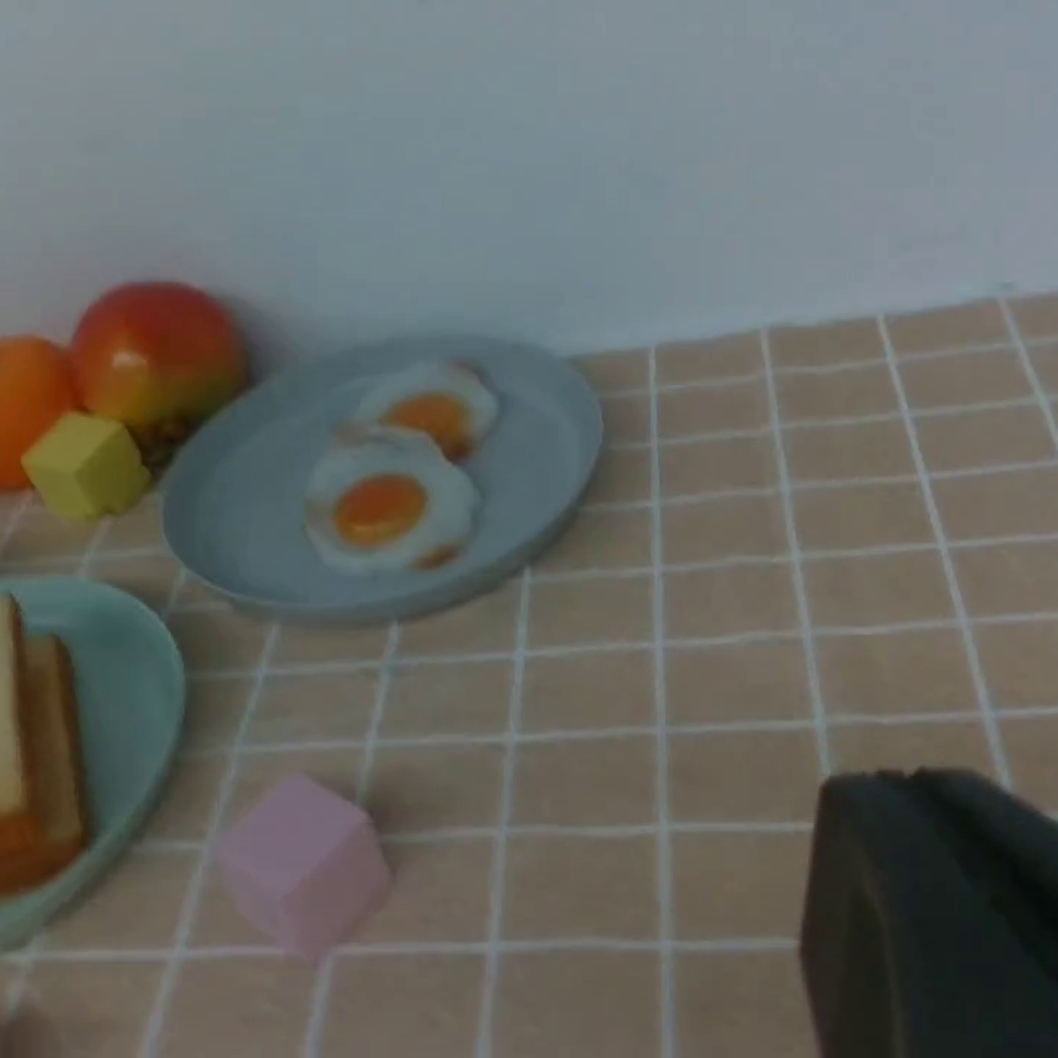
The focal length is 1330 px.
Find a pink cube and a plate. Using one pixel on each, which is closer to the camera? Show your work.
Pink cube: at (304, 861), depth: about 37.3 cm
Plate: at (246, 460), depth: about 59.3 cm
Depths: 37.3 < 59.3
Answer: pink cube
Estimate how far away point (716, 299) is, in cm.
59.4
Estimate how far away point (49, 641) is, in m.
0.50
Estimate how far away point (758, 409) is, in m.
0.55
